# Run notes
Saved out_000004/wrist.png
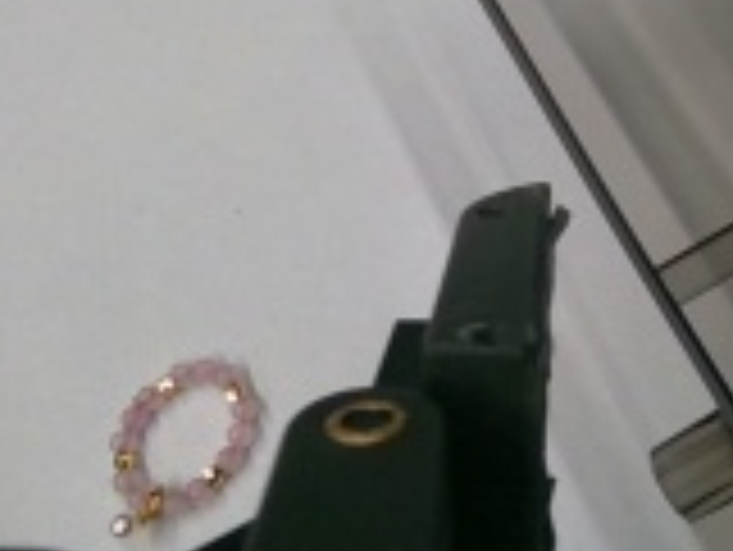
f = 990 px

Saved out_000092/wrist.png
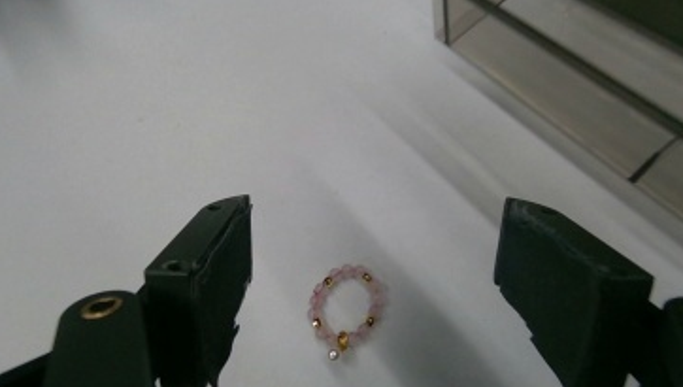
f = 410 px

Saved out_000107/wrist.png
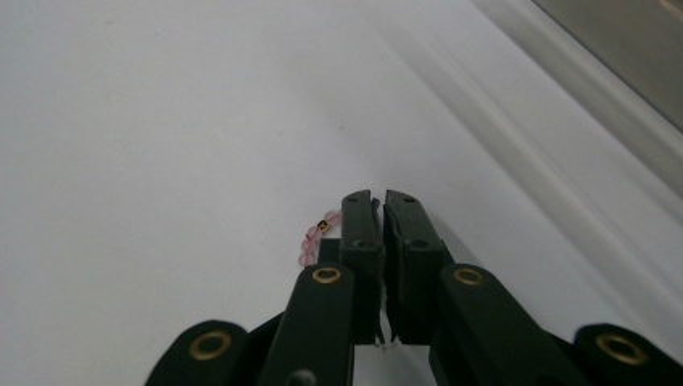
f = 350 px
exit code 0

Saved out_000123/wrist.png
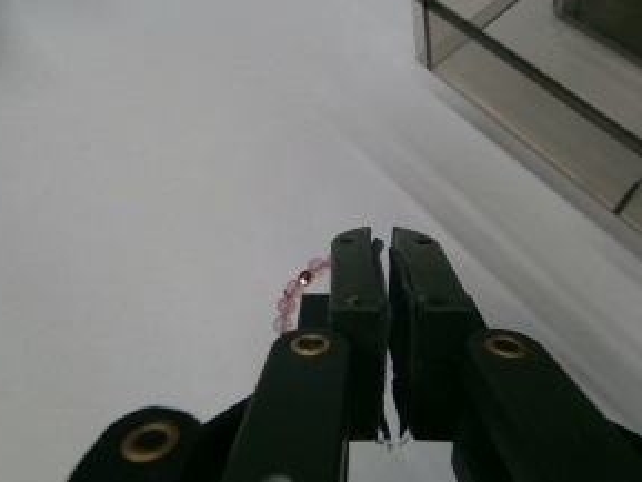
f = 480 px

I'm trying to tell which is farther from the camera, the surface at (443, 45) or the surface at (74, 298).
the surface at (74, 298)
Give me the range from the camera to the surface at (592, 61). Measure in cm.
18.3 centimetres
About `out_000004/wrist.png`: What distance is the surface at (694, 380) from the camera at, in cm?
16.1 centimetres
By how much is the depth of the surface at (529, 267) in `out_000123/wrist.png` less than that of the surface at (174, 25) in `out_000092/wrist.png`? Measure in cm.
7.5 centimetres
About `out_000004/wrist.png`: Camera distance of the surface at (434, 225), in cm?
18.7 centimetres
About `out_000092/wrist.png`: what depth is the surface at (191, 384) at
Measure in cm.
6.7 centimetres
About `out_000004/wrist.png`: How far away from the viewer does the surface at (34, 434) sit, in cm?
20.2 centimetres
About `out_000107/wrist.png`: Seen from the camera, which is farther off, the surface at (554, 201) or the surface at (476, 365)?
the surface at (554, 201)
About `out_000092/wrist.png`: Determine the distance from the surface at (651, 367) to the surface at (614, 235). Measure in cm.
8.5 centimetres
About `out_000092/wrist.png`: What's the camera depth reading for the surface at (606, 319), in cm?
6.6 centimetres
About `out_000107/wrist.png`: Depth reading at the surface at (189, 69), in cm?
13.7 centimetres
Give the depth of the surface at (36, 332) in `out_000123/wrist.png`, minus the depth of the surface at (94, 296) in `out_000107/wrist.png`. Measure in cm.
6.4 centimetres
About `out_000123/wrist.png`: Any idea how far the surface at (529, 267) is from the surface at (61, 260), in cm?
17.2 centimetres
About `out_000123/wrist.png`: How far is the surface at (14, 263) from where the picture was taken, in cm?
19.2 centimetres
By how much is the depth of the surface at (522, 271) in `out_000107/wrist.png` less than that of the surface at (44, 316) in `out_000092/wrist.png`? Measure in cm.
6.0 centimetres
